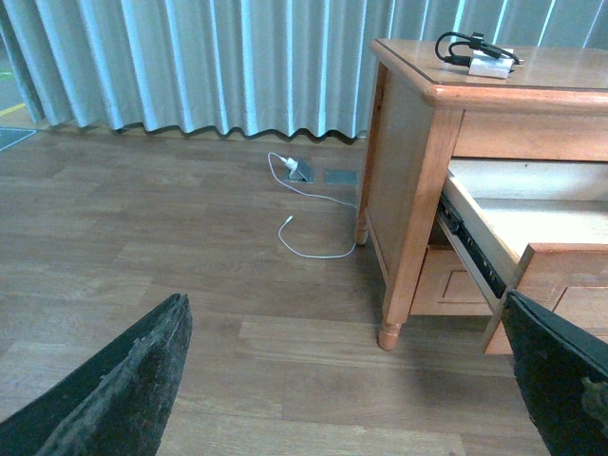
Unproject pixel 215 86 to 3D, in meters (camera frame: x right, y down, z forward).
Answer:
(-0.353, -0.587, 1.511)

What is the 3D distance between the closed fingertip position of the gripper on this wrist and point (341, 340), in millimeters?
696

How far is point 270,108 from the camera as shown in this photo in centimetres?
159.6

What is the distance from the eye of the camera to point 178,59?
145.4 cm

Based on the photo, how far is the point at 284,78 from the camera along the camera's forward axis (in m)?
1.50

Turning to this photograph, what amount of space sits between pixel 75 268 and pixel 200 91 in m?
0.93

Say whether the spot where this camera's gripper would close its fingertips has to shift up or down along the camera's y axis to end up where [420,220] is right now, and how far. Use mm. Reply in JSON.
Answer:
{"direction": "up", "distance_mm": 40}

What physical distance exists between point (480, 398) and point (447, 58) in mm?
563

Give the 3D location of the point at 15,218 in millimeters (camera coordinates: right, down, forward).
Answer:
(-831, -42, 1084)

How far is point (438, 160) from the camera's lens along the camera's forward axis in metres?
0.50

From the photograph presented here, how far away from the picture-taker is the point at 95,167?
1.38 metres

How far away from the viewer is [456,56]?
0.49 meters

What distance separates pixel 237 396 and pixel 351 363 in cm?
22.0

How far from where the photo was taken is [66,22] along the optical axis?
4.650 ft

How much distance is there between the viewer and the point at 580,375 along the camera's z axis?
0.07 metres

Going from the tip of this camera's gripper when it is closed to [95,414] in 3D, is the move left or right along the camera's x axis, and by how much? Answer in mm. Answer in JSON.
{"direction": "left", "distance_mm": 44}

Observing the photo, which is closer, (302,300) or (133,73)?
(302,300)

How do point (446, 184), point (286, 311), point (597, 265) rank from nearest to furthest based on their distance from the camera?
point (597, 265)
point (446, 184)
point (286, 311)

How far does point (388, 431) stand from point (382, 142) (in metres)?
0.53

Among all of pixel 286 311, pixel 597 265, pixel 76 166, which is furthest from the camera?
pixel 76 166

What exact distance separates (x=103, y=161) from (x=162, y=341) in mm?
1546

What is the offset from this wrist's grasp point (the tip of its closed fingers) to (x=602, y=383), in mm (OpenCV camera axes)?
(45, 5, -34)

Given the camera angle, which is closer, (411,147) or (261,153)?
(411,147)

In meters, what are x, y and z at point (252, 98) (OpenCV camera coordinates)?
(-0.209, -0.552, 1.544)

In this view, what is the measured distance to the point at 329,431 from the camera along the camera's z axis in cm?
60.9

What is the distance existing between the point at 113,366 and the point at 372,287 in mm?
866

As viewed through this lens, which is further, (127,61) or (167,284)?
(127,61)
